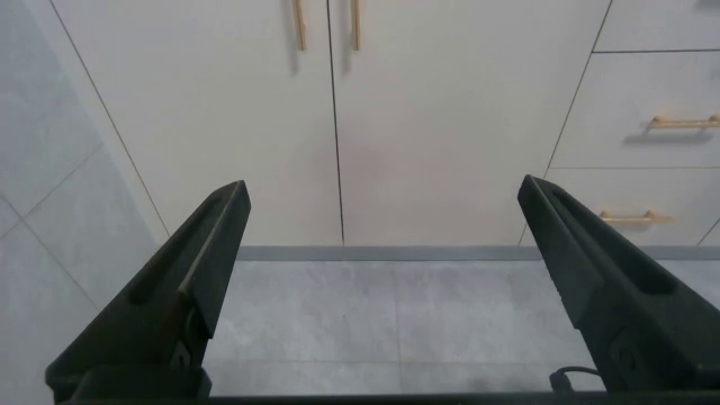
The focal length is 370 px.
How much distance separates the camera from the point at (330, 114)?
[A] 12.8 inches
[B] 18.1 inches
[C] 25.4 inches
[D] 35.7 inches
[C] 25.4 inches
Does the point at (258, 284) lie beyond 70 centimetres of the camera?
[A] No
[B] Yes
[B] Yes
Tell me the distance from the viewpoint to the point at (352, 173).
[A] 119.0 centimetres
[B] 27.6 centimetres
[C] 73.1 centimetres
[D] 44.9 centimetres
[C] 73.1 centimetres
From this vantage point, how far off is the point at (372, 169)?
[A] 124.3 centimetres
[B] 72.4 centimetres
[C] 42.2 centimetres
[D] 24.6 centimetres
[B] 72.4 centimetres
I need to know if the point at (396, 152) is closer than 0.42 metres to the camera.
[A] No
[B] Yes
[A] No
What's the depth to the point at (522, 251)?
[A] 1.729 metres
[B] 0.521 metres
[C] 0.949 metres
[C] 0.949 metres
